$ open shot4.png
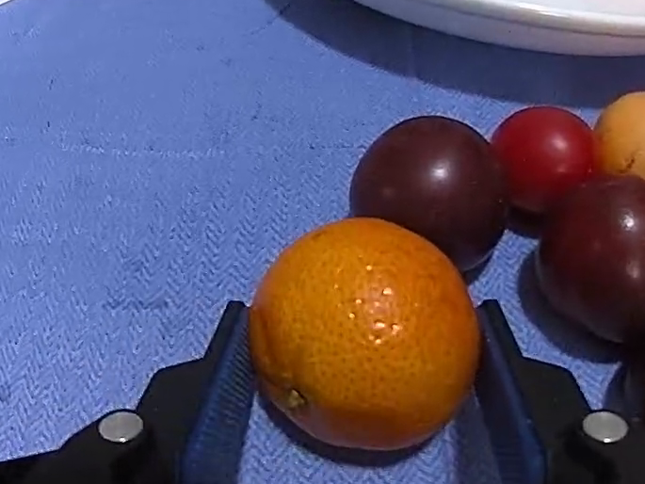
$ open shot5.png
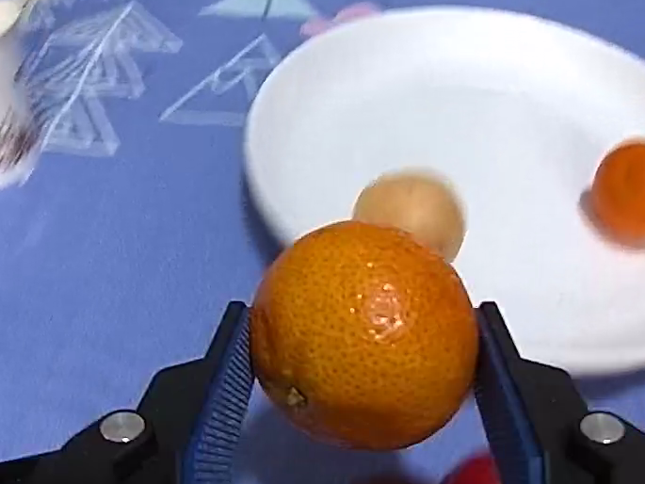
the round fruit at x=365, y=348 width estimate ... 1.7 inches
